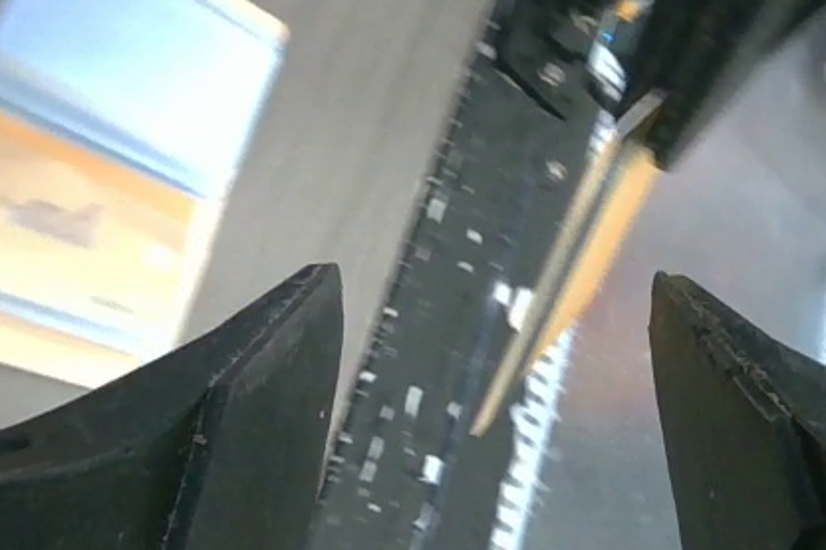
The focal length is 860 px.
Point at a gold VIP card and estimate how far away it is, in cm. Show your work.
Pixel: (46, 227)
Endpoints: (29, 302), (94, 152)
Apparent size = sqrt((94 - 29)^2 + (302 - 152)^2) = 163 px
Physical size ≈ 5.4 cm
Depth = focal length * physical size / apparent size = 860 * 5.4 / 163 = 28.5 cm
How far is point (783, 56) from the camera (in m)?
0.77
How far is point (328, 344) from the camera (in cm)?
14.0
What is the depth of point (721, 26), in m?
0.13
